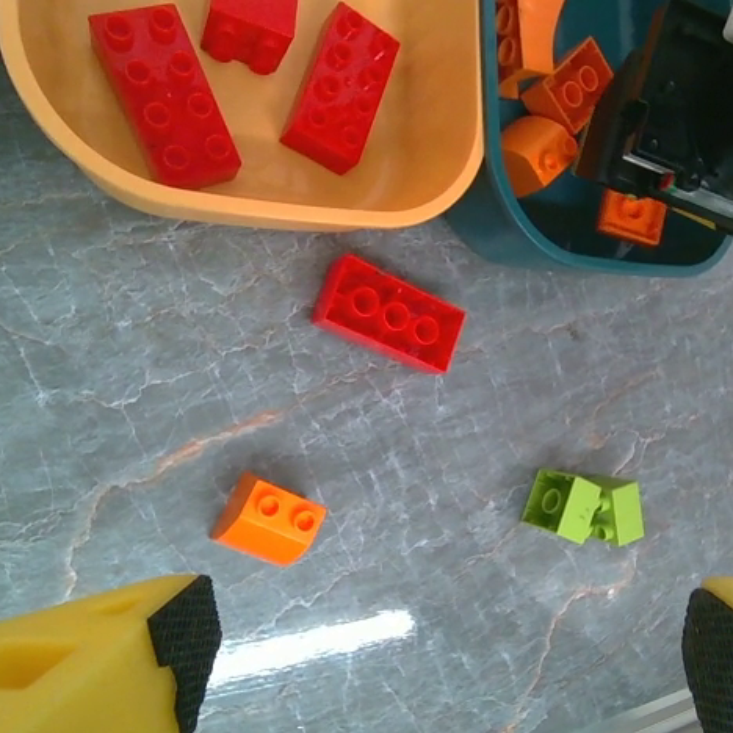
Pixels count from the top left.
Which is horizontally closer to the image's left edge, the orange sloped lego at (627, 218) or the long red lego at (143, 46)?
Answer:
The long red lego
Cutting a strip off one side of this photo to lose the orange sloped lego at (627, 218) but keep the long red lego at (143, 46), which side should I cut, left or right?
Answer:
Right
